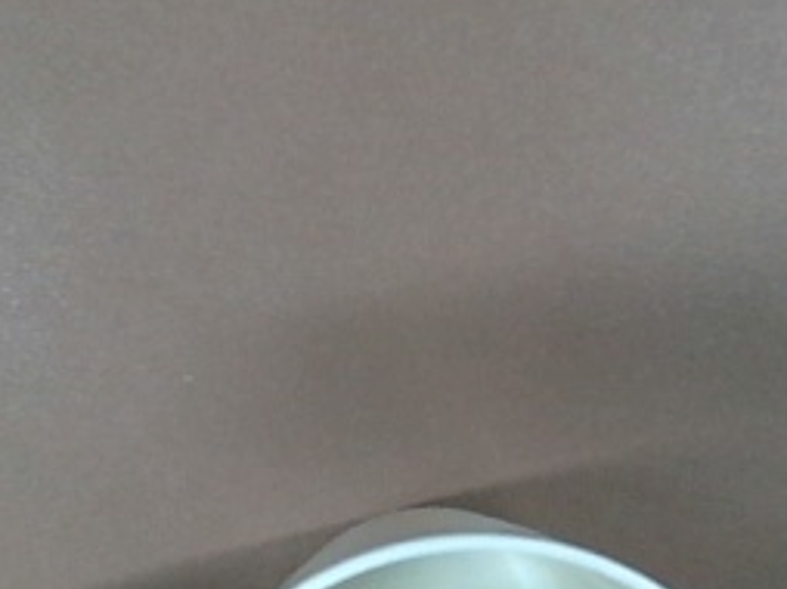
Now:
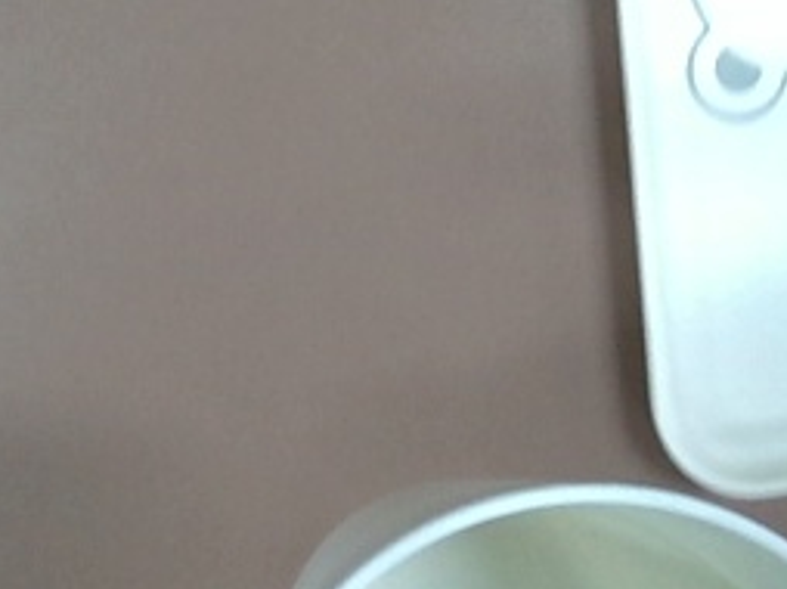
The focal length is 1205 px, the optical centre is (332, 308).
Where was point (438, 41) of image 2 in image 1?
out of view
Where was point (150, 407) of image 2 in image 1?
out of view
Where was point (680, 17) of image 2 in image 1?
out of view
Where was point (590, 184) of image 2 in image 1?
out of view
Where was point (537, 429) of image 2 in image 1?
out of view
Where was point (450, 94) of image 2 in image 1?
out of view
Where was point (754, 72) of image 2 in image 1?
out of view
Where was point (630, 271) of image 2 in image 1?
out of view
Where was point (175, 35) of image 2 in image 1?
out of view
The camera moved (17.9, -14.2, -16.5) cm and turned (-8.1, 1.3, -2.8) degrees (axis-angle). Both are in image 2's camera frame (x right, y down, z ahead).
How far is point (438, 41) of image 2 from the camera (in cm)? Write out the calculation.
Match in image 1: out of view, so can't triangulate
Depth by eye ≈ 36.5 cm
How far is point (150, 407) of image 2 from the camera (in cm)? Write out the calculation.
Match in image 1: out of view, so can't triangulate
Depth by eye ≈ 37.6 cm
